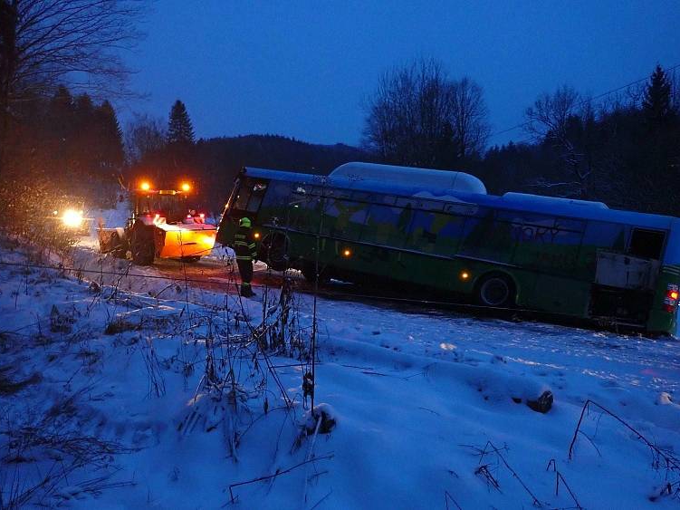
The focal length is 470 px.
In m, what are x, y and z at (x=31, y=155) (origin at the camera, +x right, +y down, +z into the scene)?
(-9.46, -3.05, 14.41)

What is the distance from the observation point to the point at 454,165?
35.0m

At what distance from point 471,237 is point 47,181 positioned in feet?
41.9

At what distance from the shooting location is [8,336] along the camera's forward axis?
567 centimetres

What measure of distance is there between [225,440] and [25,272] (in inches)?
277

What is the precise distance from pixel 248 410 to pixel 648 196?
31.6m

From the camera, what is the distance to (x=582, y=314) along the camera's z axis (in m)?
10.5

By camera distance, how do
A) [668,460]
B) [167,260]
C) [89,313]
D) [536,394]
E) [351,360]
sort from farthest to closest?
[167,260]
[89,313]
[351,360]
[536,394]
[668,460]

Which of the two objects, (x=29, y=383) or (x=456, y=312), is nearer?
(x=29, y=383)

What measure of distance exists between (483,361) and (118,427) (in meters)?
3.95

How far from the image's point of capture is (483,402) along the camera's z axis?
4247 millimetres

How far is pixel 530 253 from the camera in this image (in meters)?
11.0

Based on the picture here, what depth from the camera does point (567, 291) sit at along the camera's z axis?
10.6m

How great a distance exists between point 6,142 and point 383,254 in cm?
1133

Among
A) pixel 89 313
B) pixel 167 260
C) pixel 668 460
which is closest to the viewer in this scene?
pixel 668 460

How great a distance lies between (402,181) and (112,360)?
939 centimetres

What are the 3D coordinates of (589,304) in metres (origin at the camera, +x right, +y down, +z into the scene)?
(5.47, 1.09, 10.44)

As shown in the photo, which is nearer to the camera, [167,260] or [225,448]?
[225,448]

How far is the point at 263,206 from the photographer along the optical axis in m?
13.9

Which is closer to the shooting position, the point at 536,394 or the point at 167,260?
the point at 536,394

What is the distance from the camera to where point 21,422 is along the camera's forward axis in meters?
3.85

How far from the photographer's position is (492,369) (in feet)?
15.4

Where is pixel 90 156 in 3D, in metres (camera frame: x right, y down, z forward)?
(-34.76, -13.73, 65.51)
